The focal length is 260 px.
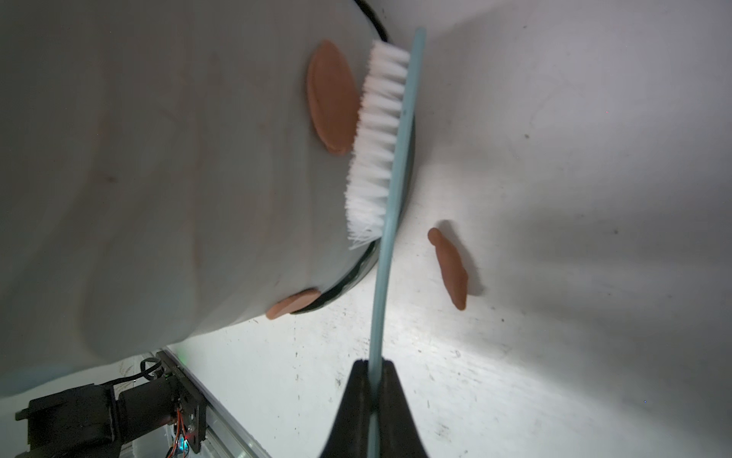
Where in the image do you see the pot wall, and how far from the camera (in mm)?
[158, 159], 56 mm

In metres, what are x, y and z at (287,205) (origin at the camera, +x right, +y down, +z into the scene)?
(-0.026, -0.007, 0.085)

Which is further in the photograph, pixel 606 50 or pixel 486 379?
pixel 486 379

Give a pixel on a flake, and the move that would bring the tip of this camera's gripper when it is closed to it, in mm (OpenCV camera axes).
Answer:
(449, 269), offset (43, -30, 40)

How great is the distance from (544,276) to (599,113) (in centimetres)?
6.6

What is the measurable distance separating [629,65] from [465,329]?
125 mm

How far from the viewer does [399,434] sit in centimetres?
6.3

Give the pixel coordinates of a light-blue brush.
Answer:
[396, 159]

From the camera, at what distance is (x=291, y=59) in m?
0.077

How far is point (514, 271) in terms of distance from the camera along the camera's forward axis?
12.3 centimetres

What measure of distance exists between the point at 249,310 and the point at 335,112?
0.078 meters

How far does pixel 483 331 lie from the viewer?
13.1 cm

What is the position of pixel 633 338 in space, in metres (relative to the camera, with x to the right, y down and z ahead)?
(0.104, 0.040, 0.099)

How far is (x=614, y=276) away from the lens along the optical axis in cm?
10.2

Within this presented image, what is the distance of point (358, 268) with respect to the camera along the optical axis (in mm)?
146

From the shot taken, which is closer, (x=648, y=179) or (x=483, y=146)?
(x=648, y=179)

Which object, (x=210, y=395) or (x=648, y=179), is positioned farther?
(x=210, y=395)

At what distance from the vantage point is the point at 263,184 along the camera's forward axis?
0.076 m

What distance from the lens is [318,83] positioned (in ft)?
0.277

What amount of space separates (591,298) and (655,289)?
19 mm
